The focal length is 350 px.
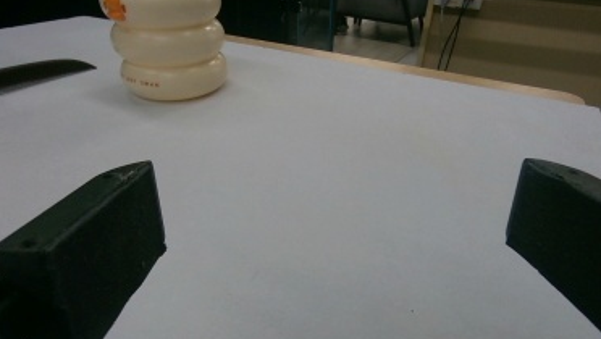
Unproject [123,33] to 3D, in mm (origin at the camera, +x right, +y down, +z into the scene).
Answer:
(-152, -117, 308)

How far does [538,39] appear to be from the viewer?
49.58 inches

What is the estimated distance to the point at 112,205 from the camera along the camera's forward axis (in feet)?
0.228

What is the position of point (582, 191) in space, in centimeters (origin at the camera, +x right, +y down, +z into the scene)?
(5.9, 0.5, 7.1)

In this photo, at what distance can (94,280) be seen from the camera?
0.064 meters

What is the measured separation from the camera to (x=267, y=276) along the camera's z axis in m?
0.169

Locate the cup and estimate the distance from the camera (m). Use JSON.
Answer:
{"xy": [170, 41], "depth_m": 0.308}

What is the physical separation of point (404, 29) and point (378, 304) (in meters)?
4.144

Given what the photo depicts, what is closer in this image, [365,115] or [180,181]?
[180,181]

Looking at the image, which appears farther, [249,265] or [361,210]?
[361,210]

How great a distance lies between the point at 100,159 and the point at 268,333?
0.188 metres

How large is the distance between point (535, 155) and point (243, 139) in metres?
0.225

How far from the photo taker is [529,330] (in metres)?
0.144

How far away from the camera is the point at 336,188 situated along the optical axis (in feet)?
0.750

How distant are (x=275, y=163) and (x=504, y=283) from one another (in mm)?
158

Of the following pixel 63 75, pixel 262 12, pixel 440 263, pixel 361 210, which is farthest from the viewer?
pixel 262 12

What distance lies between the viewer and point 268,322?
0.149 m

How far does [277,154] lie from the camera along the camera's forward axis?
0.866 ft
